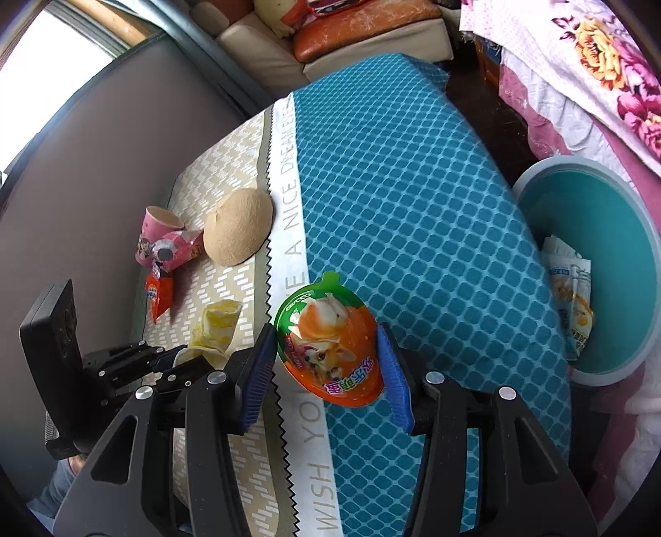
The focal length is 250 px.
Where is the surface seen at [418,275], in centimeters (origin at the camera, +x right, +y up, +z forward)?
(6.2, -0.6, 16.5)

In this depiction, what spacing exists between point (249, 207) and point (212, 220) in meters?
0.05

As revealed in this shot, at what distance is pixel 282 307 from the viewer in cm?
12.3

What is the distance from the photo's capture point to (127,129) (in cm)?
48.7

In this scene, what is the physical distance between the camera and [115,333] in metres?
0.40

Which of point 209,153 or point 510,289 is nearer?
point 510,289

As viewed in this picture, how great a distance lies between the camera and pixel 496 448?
0.04 metres

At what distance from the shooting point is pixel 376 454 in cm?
13.3

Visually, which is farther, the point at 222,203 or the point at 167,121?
the point at 167,121

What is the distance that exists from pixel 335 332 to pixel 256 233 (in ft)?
0.56

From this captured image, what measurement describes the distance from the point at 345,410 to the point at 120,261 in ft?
1.94

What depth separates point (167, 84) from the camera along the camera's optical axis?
0.63 metres

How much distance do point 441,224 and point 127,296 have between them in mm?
618

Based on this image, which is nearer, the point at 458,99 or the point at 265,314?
the point at 265,314

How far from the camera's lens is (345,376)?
108 mm

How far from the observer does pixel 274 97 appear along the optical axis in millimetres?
917

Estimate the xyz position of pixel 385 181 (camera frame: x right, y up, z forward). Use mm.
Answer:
(51, 73, 207)
